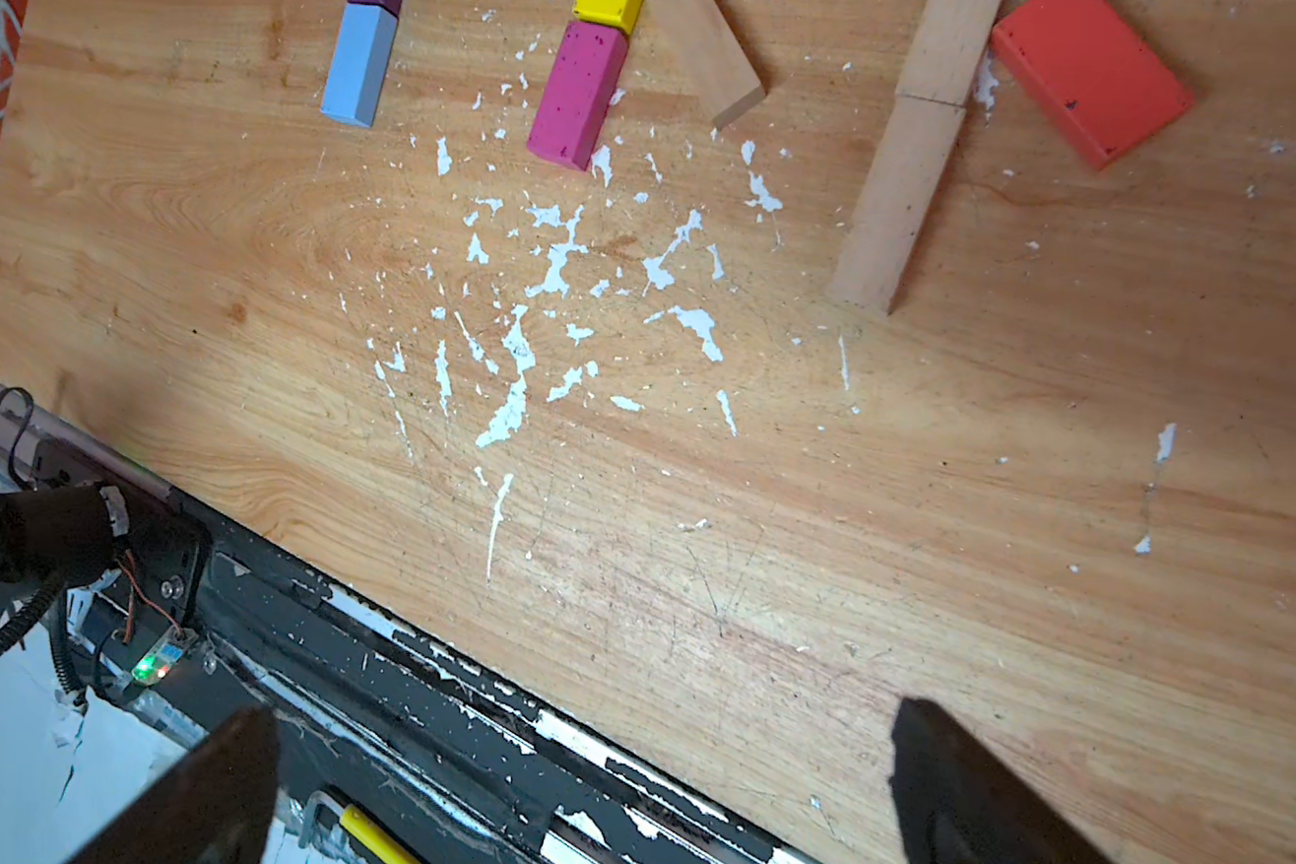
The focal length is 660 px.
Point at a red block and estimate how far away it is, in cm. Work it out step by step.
Location: (1075, 54)
Endpoints: (1030, 0), (1147, 138)
Apparent size = sqrt((1147 - 1030)**2 + (138 - 0)**2) = 181 px
True size ~ 6.0 cm
Distance = focal length * true size / apparent size = 660 * 6.0 / 181 = 21.9 cm
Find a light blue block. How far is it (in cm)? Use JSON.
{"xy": [360, 63], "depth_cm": 37.7}
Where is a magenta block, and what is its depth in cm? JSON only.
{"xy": [590, 59], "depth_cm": 31.3}
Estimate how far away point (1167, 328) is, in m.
0.226
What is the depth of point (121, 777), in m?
0.443
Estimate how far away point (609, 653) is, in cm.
30.3
